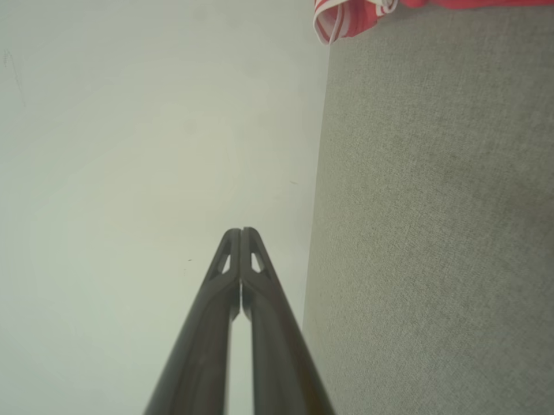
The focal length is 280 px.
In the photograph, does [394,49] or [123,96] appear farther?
[123,96]

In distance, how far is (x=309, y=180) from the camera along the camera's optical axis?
59.1cm

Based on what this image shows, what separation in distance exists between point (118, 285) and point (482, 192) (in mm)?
685

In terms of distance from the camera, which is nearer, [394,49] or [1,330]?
[394,49]

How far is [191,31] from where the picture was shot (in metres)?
0.486

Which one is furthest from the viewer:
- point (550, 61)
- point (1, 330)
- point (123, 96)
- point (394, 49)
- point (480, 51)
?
point (1, 330)

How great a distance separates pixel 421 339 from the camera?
0.673 ft

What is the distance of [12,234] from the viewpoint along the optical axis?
0.541 meters

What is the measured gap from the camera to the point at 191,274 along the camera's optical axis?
633 mm

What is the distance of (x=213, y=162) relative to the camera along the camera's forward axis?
560 mm

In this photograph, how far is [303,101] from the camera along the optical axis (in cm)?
54.0

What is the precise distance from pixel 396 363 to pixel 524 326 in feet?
0.405

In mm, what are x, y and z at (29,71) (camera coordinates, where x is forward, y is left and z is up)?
(462, 429, 239)

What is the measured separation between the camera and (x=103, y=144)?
522mm

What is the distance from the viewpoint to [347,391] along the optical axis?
0.336 m

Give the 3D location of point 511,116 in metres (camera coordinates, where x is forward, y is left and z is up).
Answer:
(0.146, -0.113, 0.044)

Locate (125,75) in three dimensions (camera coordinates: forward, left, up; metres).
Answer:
(0.493, 0.267, 0.233)

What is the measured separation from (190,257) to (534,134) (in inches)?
23.36

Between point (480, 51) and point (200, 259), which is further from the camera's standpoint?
point (200, 259)

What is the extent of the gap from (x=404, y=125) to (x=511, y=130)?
91 millimetres

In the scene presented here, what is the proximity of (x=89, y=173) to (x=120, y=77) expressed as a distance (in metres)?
0.192

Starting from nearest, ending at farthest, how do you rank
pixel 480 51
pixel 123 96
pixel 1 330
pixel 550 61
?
1. pixel 550 61
2. pixel 480 51
3. pixel 123 96
4. pixel 1 330

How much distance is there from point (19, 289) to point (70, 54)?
1.700 ft
